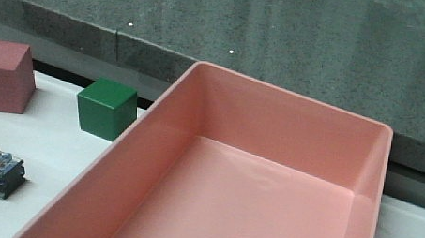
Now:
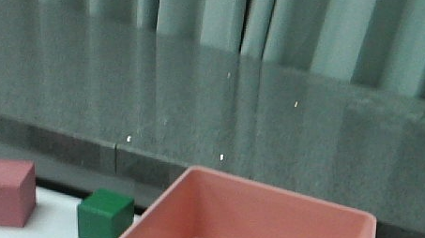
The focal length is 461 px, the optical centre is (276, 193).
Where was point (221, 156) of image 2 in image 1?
[231, 51]
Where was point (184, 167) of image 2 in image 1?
[190, 60]
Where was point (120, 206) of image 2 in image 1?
[122, 98]
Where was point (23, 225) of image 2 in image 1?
[23, 111]
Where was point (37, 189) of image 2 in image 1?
[36, 74]
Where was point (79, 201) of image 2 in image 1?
[79, 90]
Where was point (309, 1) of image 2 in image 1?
out of view
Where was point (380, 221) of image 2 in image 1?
[397, 133]
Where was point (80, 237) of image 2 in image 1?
[82, 127]
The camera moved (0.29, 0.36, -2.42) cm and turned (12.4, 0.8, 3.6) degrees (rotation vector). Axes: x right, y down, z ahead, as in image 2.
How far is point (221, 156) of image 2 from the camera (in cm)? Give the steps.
In image 1: (231, 51)
Lens distortion: small
Without the rotation = (231, 51) rotated by (-12.4, -0.8, -3.6) degrees = (221, 158)
Parallax in y = 158 - 156 = 2 px, too small to triangulate
Estimated depth ~ 63.8 cm
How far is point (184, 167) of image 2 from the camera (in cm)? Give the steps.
In image 1: (190, 60)
Lens distortion: small
Without the rotation = (190, 60) rotated by (-12.4, -0.8, -3.6) degrees = (182, 169)
Parallax in x = 182 - 184 = -2 px, too small to triangulate
Estimated depth ~ 59.5 cm
